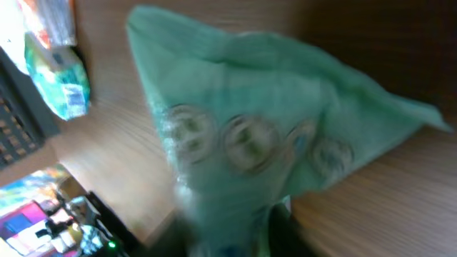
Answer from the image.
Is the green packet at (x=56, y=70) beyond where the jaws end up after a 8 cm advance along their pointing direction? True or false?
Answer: true
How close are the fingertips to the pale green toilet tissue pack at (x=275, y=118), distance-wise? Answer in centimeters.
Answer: approximately 4.7 cm
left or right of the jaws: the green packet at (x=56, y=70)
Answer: left
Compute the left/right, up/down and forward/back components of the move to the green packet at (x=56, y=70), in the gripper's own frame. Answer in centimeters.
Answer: left 14.3 cm, then up 3.5 cm, then forward 12.1 cm
